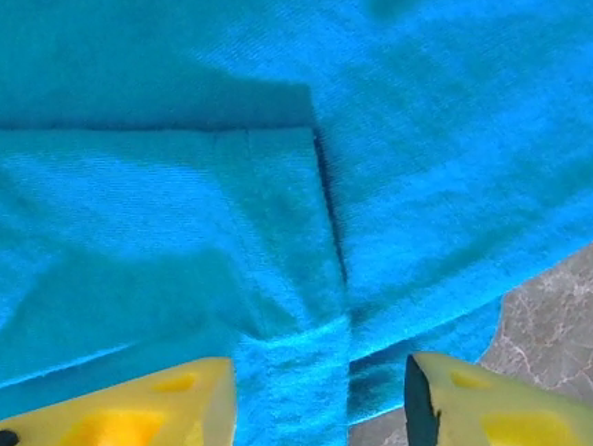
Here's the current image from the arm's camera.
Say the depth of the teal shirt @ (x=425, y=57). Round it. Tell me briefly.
9 cm from the camera.

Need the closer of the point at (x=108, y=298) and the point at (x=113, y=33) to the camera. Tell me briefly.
Closer: the point at (x=113, y=33)

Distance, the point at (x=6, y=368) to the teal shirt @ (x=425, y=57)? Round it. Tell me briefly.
approx 12 cm

